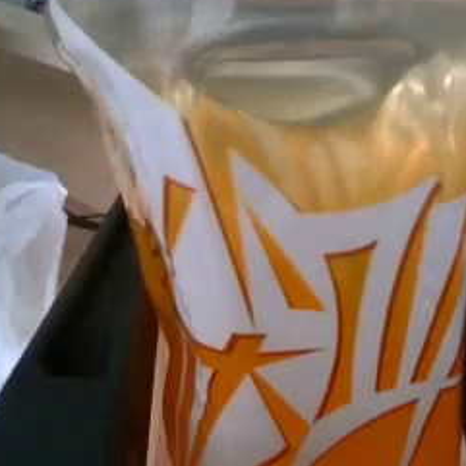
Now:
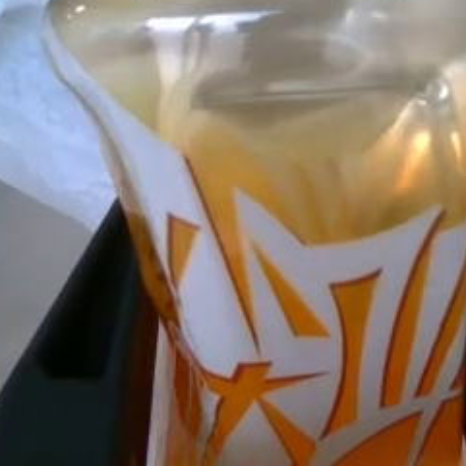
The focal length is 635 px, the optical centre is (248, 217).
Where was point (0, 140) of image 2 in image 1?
out of view
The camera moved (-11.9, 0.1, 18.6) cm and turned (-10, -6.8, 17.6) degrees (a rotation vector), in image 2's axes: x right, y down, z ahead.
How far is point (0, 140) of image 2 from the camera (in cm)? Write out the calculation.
Match in image 1: out of view, so can't triangulate
Depth ≈ 16.9 cm
